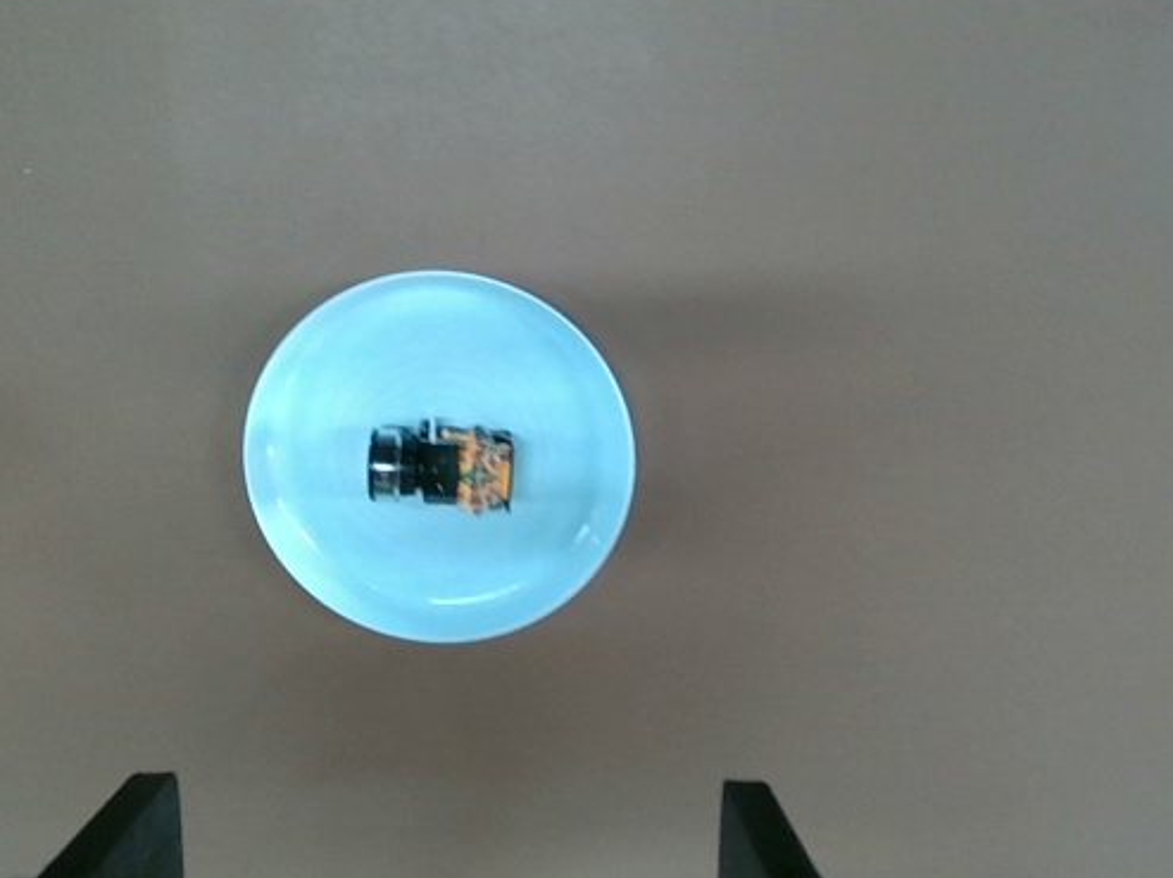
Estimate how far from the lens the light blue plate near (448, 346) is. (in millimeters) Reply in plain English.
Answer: Looking through the camera, the light blue plate near (448, 346) is about 435 millimeters away.
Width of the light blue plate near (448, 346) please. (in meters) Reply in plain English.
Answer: Width-wise, the light blue plate near (448, 346) comes in at 0.185 meters.
